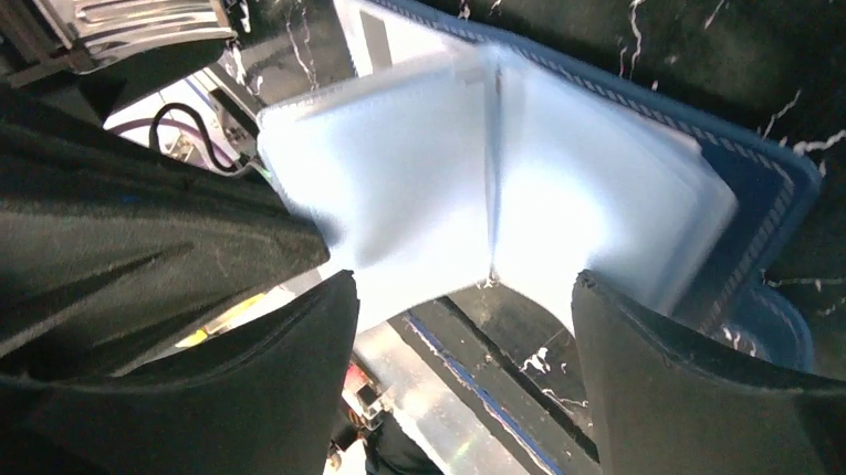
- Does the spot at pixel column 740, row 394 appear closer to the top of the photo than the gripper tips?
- No
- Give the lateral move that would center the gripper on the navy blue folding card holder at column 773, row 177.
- Right: 6.3 cm
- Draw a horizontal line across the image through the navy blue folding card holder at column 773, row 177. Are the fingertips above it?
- No
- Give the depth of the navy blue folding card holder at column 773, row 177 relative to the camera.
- 9.6 cm
